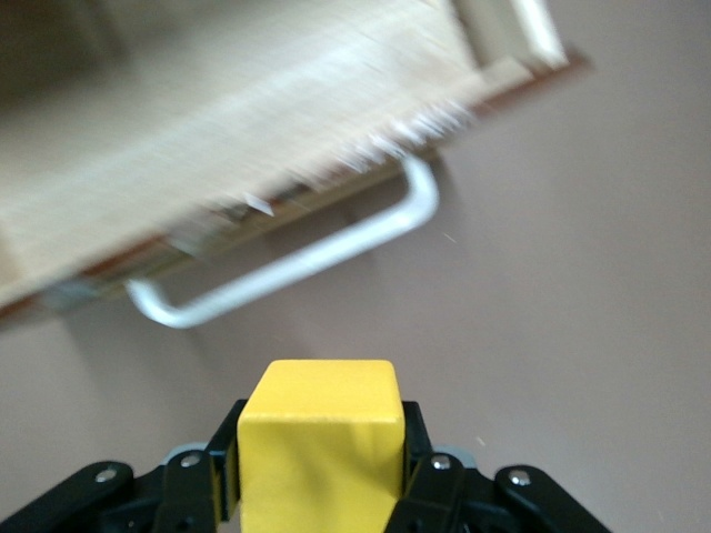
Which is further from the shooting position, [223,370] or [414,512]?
[223,370]

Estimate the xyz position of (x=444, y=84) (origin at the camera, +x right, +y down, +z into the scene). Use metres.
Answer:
(0.052, -0.111, 0.258)

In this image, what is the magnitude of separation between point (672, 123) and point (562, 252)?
160 mm

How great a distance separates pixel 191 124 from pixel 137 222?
0.214 feet

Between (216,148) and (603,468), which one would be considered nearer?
(216,148)

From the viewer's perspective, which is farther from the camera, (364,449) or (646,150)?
(646,150)

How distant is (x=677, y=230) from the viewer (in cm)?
40.1

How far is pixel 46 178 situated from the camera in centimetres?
24.6

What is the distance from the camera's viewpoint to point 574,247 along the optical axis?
0.396 metres

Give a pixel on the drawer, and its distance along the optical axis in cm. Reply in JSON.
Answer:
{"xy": [257, 123], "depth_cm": 25.1}

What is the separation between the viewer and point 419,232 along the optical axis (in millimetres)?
388

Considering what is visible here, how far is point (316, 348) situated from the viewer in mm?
386

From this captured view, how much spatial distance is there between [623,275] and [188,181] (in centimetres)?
38.3

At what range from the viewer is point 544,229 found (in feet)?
1.292

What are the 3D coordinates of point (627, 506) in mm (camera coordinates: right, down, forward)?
(257, 229, 408)

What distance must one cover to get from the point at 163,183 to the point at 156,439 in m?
0.250

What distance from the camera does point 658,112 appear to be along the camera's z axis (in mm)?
397

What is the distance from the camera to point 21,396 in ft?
1.227
